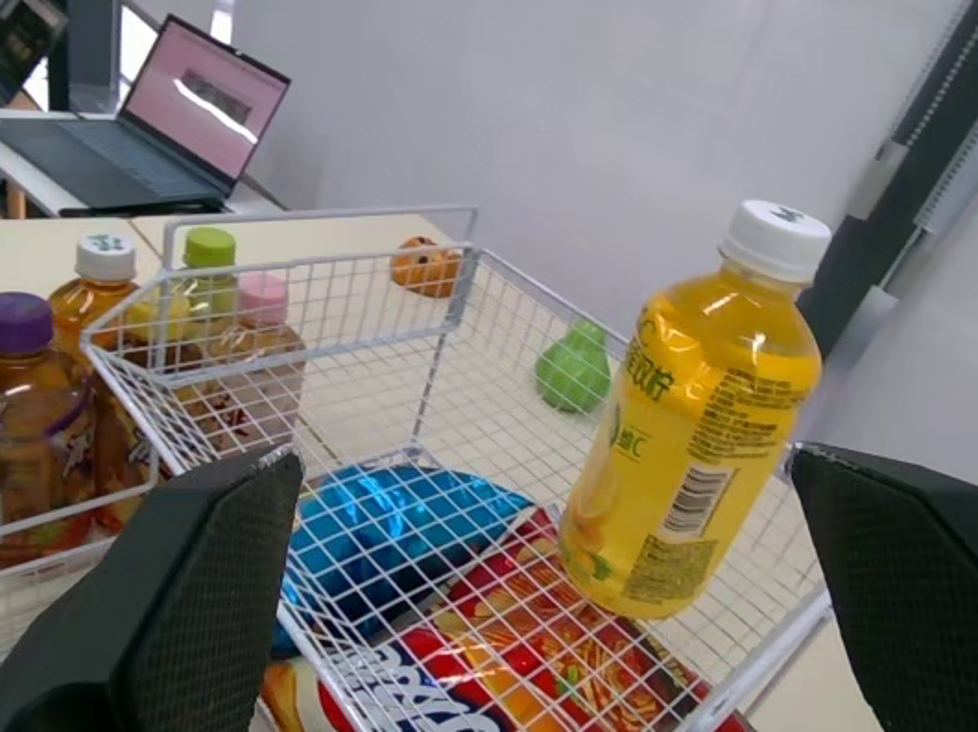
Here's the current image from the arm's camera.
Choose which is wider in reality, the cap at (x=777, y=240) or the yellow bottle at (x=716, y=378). the yellow bottle
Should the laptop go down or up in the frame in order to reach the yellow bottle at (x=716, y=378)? down
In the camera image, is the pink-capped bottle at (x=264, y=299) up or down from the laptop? down
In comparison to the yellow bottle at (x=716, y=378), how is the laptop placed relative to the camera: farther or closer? farther
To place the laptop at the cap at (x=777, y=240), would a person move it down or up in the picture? down
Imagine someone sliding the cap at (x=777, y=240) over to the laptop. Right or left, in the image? left
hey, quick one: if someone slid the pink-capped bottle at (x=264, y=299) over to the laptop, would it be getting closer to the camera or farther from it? farther
